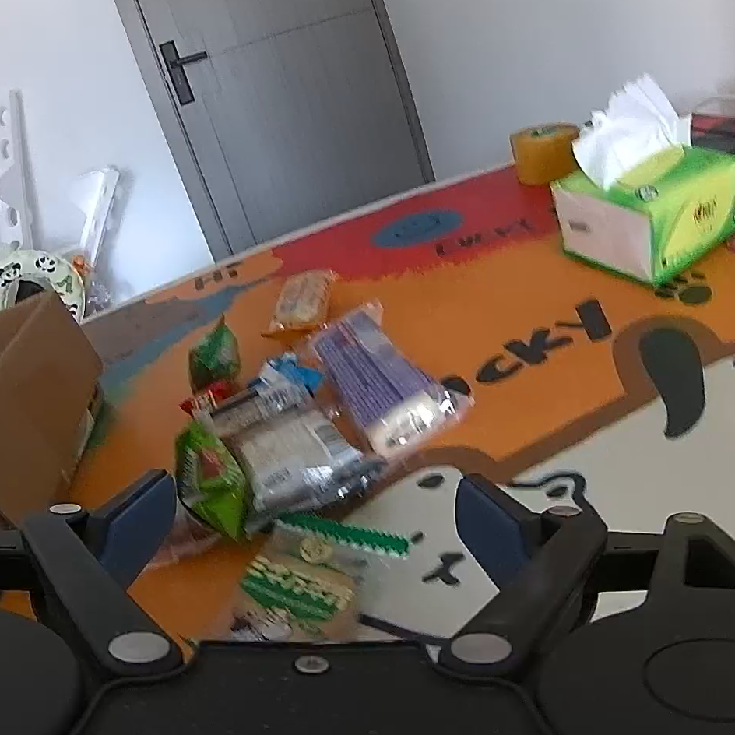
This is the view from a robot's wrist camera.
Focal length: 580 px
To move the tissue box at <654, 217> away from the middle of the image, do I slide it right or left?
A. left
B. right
B
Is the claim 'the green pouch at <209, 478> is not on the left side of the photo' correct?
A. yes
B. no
B
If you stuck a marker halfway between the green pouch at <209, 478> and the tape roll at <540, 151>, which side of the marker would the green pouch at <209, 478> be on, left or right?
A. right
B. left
B
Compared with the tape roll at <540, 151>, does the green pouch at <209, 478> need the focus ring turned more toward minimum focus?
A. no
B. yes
B
